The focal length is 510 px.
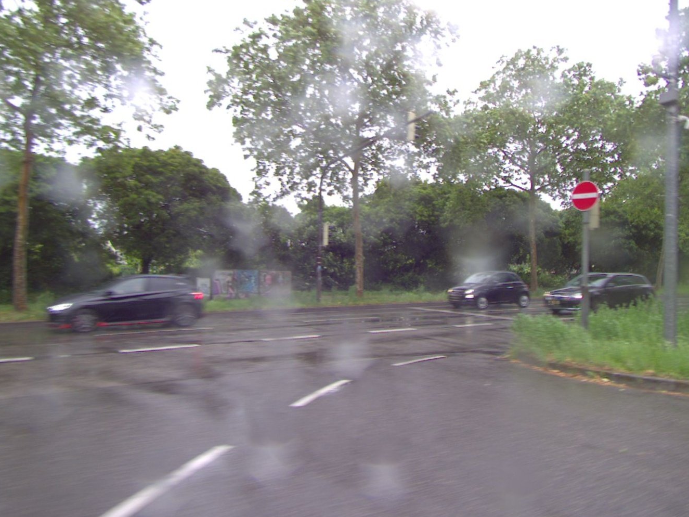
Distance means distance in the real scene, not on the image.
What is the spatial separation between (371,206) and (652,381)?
23.7 metres

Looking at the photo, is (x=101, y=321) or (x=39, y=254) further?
(x=39, y=254)

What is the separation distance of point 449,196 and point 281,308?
13.7 m

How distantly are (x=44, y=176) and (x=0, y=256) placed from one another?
164 inches

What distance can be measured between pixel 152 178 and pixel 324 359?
45.2ft

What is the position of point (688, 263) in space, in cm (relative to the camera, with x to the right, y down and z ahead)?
(3163, 44, 4837)

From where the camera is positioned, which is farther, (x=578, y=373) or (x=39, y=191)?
(x=39, y=191)

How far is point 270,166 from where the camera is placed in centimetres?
2193

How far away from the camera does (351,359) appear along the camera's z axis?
22226 millimetres

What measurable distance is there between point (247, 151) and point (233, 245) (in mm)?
7969

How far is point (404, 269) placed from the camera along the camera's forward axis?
32.1 m

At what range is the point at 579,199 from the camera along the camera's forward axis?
35.8 ft

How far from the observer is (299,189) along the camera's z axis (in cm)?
2126

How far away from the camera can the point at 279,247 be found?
2818 centimetres

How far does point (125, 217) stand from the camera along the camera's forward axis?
20.7 m

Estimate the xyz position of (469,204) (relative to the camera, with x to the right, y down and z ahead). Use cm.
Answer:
(708, -296, 2936)

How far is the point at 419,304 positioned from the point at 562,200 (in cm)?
1160

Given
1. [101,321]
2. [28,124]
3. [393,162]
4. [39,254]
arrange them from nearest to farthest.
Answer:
[101,321], [28,124], [39,254], [393,162]

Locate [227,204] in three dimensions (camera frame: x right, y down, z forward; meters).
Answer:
(-5.33, -2.36, 23.04)

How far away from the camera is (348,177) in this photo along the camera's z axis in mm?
22470

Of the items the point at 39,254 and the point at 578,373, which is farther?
the point at 39,254

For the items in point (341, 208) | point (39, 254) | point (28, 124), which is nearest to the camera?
point (28, 124)

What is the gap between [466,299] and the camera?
21.2 m
